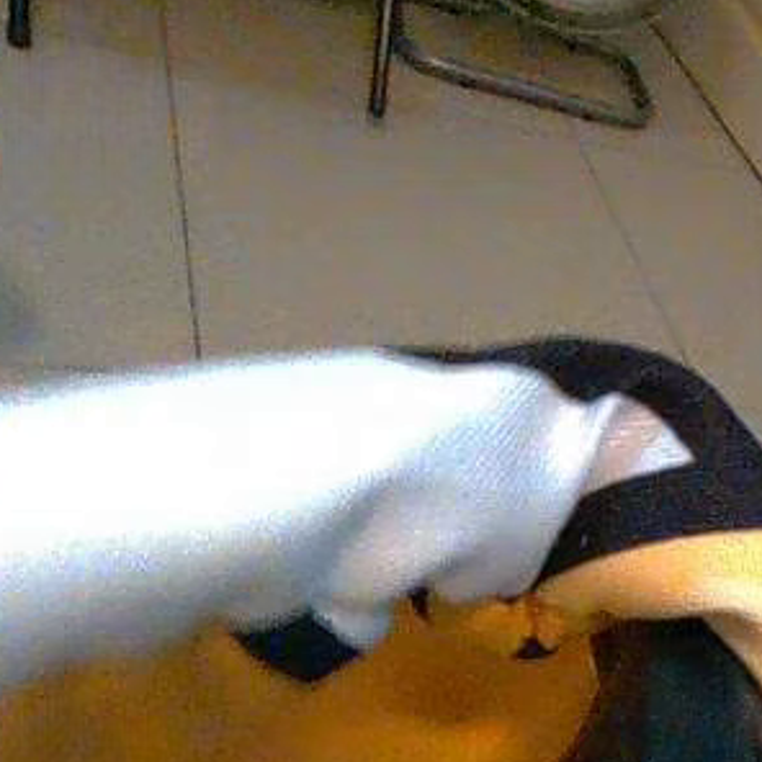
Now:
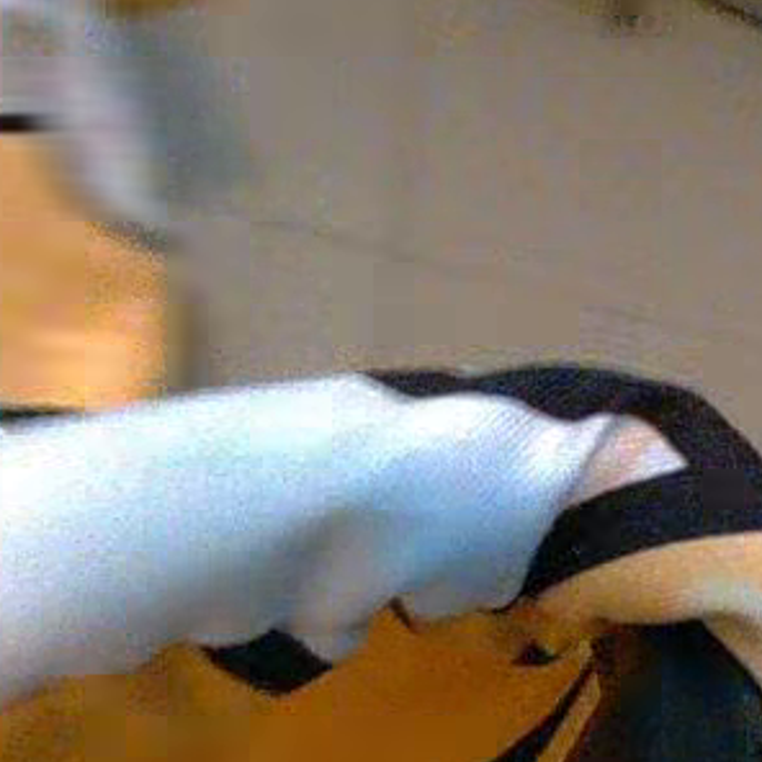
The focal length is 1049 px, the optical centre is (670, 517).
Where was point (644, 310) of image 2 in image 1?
hidden
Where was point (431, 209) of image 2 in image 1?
[229, 325]
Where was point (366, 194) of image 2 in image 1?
[160, 321]
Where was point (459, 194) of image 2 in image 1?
[253, 305]
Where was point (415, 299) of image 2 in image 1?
hidden
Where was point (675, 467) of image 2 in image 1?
on the gripper
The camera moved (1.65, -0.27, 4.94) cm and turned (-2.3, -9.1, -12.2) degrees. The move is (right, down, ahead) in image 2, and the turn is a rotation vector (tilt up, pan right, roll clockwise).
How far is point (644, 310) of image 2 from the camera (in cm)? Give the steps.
In image 1: hidden, so can't triangulate
Depth by eye ≈ 93.9 cm
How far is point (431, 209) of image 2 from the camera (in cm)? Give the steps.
In image 1: (229, 325)
Lens distortion: small
With the camera's turn undone = (229, 325) rotated by (2.3, 9.1, 12.2) degrees = (462, 223)
Shift in x = 462 - 431 = 31 px
Pixels from centre = 462 - 670 = -208 px
Depth = (focal length · move right - pixels from centre · move ahead) / shift = (1049 · 1.65 - (-208) · 4.94) / 31 = (1730.85 - (-1027.52)) / 31 = 2758.37 / 31 = 89.0 cm
